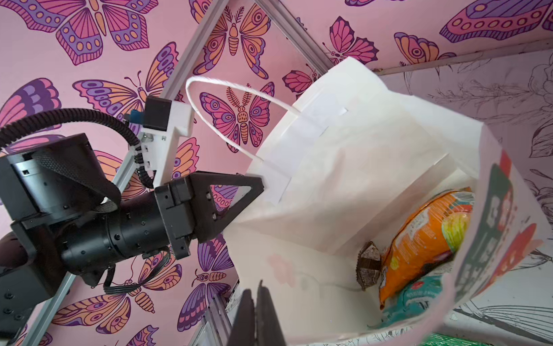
Comparing the spot at (86, 66) with the spot at (432, 50), the nearer to the camera is the spot at (86, 66).
Measured from the camera, the spot at (412, 84) is 51.2 cm away.
Of the spot at (504, 81) and the spot at (138, 219), the camera is closer to the spot at (138, 219).
Seen from the camera, the spot at (480, 336) lies at a depth of 28.9 cm.
The spot at (301, 146) is at a depth of 25.2 cm.
